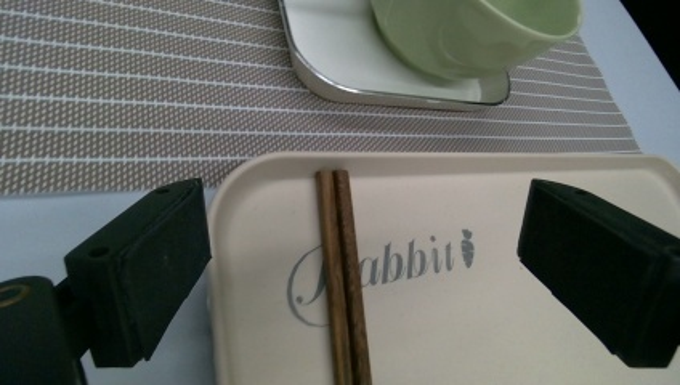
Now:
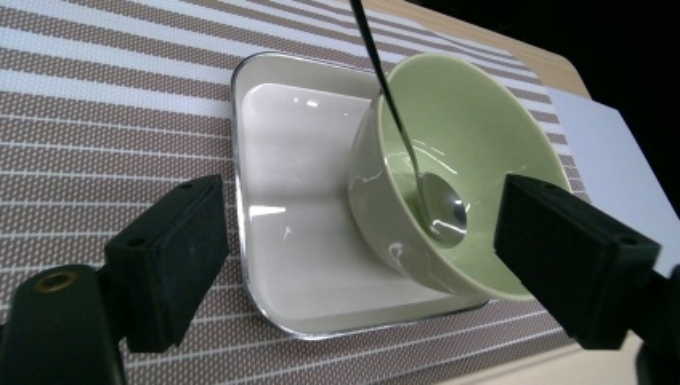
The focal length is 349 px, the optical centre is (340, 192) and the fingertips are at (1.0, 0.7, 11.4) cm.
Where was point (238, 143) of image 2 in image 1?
out of view
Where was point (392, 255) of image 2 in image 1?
[424, 45]
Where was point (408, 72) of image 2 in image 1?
out of view
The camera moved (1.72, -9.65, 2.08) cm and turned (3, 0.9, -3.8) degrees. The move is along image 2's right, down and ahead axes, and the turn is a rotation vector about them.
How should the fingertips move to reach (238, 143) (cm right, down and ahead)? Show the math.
Match in image 1: out of view, so can't triangulate
Estimated depth ~ 16.6 cm
Right of the camera = (x - centre x) * depth / focal length = (238 - 340) * 16.6 / 349 = -4.9 cm
Down from the camera = (y - centre y) * depth / focal length = (143 - 192) * 16.6 / 349 = -2.3 cm
Offset = (right, down, depth) - fingertips = (-4.9, -2.3, 16.6) - (1.0, 0.7, 11.4) = (-5.9, -3.0, 5.2) cm
Between the fingers? no
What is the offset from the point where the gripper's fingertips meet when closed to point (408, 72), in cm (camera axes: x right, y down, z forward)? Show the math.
Match in image 1: out of view, so can't triangulate
Estimated depth ~ 16.6 cm
Right of the camera = (x - centre x) * depth / focal length = (408 - 340) * 16.6 / 349 = 3.2 cm
Down from the camera = (y - centre y) * depth / focal length = (72 - 192) * 16.6 / 349 = -5.7 cm
Offset = (right, down, depth) - fingertips = (3.2, -5.7, 16.6) - (1.0, 0.7, 11.4) = (2.2, -6.4, 5.2) cm
Between the fingers? no
